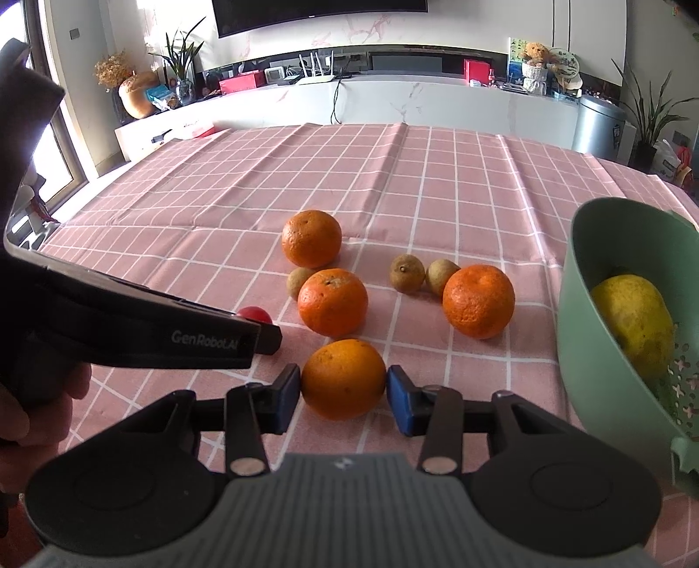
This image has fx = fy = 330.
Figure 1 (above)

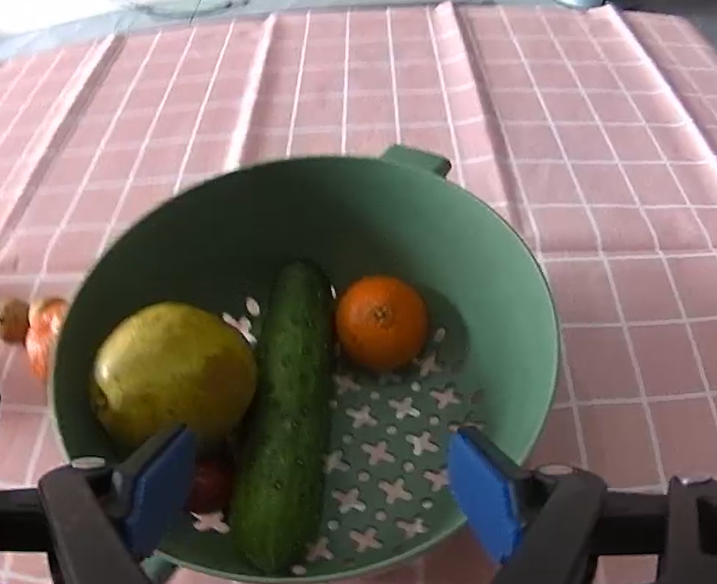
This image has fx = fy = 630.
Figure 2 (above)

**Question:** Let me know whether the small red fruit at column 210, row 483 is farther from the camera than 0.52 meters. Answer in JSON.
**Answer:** {"result": false}

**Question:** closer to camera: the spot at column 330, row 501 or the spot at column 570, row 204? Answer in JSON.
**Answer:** {"result": "spot at column 330, row 501"}

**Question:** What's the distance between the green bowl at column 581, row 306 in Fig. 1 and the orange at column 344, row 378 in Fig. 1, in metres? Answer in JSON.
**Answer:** {"result_m": 0.107}

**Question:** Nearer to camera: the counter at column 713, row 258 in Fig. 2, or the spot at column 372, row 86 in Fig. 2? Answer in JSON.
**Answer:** {"result": "counter at column 713, row 258 in Fig. 2"}

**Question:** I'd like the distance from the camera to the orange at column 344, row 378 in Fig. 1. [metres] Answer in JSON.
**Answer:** {"result_m": 0.134}

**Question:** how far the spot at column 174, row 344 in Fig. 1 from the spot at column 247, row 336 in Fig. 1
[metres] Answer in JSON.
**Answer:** {"result_m": 0.030}

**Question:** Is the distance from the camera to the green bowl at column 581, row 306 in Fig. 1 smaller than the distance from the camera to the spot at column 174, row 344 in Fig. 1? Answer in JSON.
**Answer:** {"result": false}

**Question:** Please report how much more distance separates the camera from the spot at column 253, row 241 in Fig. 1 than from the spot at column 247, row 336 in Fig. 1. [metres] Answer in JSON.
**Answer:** {"result_m": 0.178}

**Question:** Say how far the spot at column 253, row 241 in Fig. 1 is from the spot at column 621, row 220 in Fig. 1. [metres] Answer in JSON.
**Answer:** {"result_m": 0.303}

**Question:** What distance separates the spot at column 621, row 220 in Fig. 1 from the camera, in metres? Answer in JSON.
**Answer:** {"result_m": 0.165}

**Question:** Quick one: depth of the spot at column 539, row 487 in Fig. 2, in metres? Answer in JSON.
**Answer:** {"result_m": 0.095}

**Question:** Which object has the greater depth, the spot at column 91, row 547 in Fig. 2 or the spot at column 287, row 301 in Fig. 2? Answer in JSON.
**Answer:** {"result": "spot at column 287, row 301 in Fig. 2"}

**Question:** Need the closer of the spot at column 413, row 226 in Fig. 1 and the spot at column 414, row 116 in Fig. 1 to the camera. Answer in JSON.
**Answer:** {"result": "spot at column 413, row 226 in Fig. 1"}

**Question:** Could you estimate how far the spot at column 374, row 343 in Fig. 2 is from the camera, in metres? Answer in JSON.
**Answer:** {"result_m": 0.282}

